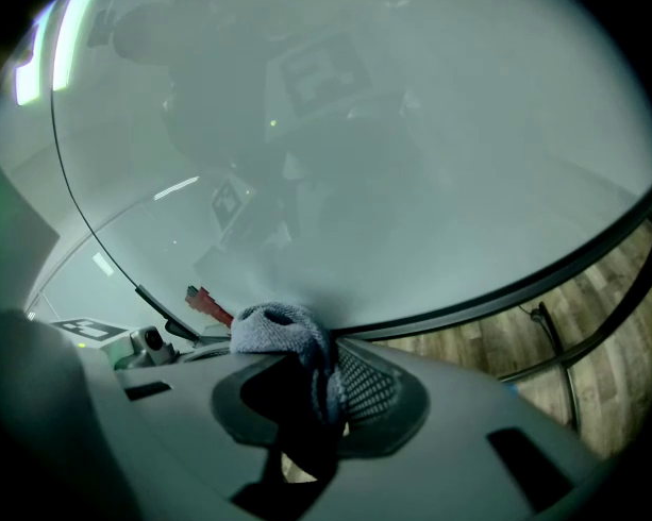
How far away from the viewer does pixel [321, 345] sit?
100 mm

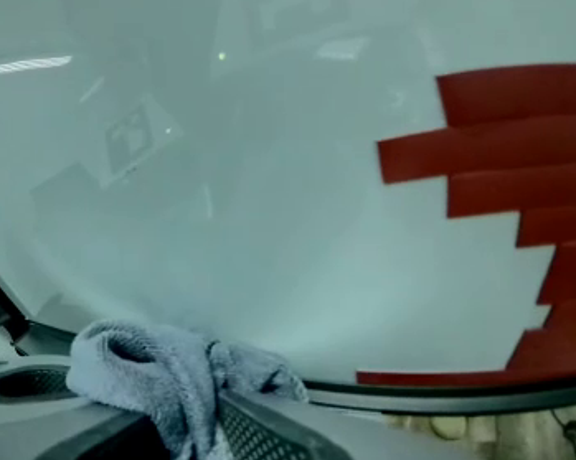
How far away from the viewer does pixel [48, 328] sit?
184 mm

